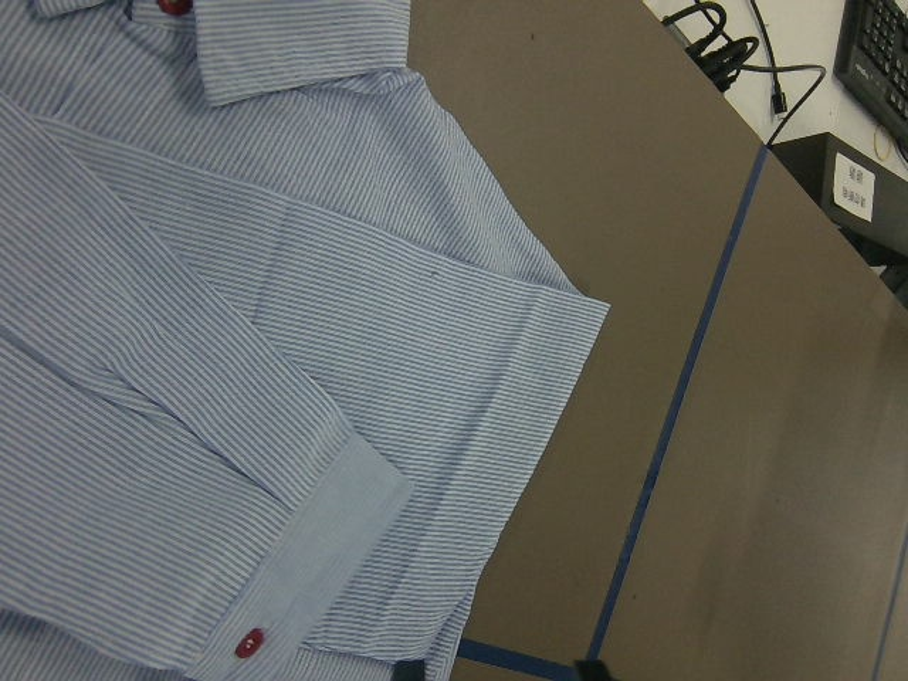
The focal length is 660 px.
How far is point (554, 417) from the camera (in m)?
0.371
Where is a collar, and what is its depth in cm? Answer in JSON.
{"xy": [257, 46], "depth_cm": 27.5}
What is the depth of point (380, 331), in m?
0.318
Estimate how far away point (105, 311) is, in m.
0.253
